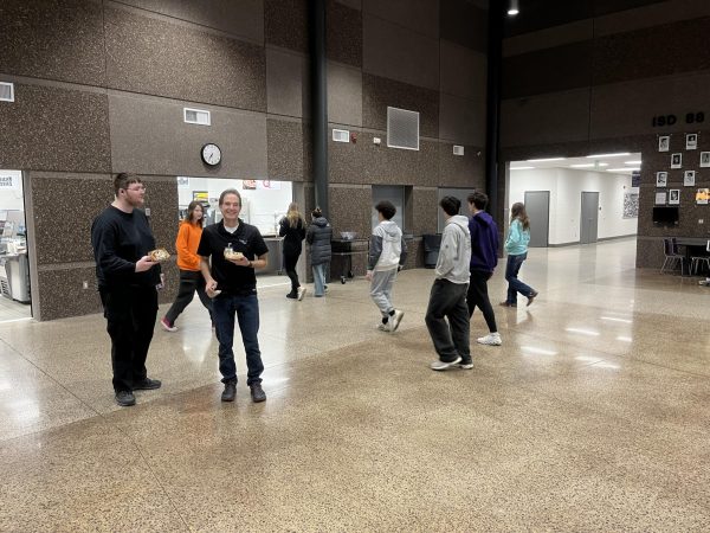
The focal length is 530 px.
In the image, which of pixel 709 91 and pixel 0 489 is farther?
pixel 709 91

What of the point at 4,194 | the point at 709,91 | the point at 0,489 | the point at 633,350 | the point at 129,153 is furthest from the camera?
the point at 709,91

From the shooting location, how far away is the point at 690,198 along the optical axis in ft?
36.6

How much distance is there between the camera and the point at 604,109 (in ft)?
40.1

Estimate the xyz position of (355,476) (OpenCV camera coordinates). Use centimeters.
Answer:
(0, 114, 284)

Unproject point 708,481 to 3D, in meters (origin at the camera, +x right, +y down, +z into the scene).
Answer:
(1.85, 1.13, 2.76)

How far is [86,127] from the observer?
707cm

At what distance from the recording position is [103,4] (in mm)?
7094

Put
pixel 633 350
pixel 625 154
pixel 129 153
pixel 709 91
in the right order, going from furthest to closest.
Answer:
pixel 625 154 → pixel 709 91 → pixel 129 153 → pixel 633 350

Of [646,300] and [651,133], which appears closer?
[646,300]

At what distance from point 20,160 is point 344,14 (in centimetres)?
648

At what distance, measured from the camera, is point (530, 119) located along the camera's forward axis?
44.0 feet

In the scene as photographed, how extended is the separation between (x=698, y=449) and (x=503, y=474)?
1.26 meters

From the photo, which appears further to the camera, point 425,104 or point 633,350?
point 425,104

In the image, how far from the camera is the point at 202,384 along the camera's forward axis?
435cm

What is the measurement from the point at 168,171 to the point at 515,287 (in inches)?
212

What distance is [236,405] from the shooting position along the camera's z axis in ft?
12.6

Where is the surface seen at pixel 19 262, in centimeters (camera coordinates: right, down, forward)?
(-482, -6, 754)

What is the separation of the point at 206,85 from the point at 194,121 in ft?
2.00

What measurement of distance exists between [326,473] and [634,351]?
3750 millimetres

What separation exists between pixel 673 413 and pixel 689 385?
74cm

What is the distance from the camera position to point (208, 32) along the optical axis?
27.0ft

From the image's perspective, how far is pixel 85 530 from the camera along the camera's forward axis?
2.38 m
